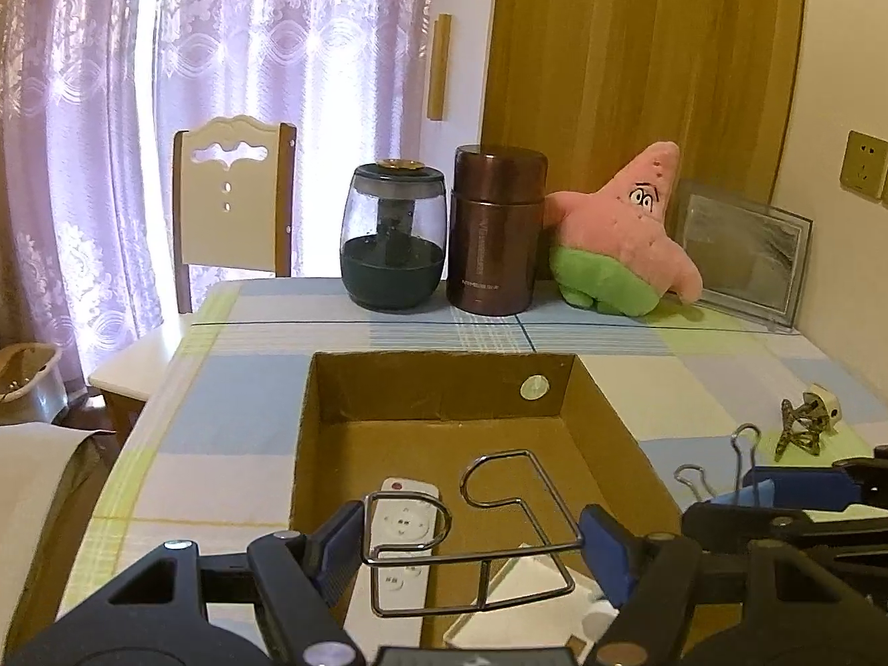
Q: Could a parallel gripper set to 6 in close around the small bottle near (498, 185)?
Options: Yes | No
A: Yes
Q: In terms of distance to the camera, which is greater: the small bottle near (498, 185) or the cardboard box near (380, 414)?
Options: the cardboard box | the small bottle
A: the small bottle
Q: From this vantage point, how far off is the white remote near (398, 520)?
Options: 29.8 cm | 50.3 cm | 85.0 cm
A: 29.8 cm
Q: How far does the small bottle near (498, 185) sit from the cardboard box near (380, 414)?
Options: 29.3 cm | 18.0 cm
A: 29.3 cm
